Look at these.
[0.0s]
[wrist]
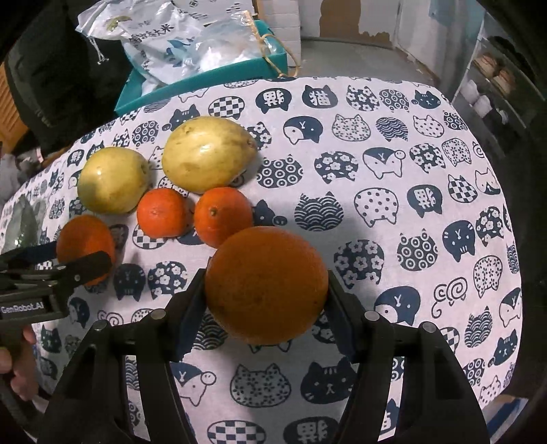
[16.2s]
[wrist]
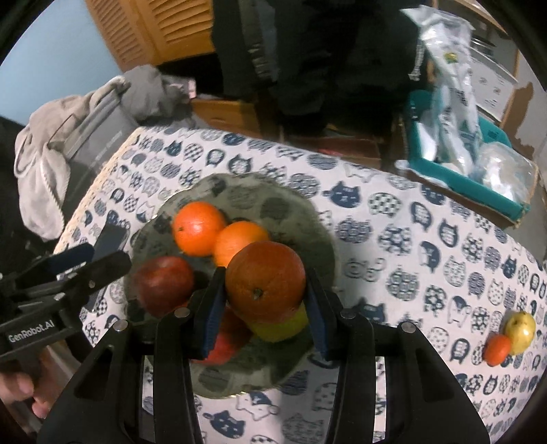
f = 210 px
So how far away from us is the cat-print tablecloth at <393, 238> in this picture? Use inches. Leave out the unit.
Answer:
7.7
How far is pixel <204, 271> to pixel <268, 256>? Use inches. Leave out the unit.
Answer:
6.7
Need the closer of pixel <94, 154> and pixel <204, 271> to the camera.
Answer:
pixel <204, 271>
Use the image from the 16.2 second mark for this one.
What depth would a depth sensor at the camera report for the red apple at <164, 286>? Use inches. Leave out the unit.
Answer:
7.3
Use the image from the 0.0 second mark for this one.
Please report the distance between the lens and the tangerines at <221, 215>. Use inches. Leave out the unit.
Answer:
5.4
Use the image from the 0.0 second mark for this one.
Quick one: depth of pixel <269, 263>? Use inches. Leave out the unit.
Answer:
3.5
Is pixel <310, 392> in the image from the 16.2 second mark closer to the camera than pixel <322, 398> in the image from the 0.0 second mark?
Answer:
nope
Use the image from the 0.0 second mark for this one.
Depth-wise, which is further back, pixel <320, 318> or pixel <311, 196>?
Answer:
pixel <311, 196>
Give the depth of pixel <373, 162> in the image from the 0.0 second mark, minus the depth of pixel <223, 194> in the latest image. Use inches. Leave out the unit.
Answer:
-4.7
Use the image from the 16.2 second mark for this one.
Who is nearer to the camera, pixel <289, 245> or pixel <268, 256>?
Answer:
pixel <268, 256>
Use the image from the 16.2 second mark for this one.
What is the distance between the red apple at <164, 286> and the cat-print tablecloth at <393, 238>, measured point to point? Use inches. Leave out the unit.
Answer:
9.5
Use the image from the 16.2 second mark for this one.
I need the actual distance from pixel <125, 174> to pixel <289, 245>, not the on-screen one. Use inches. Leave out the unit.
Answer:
14.3
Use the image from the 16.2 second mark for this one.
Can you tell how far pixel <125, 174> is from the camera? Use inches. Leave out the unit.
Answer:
14.4
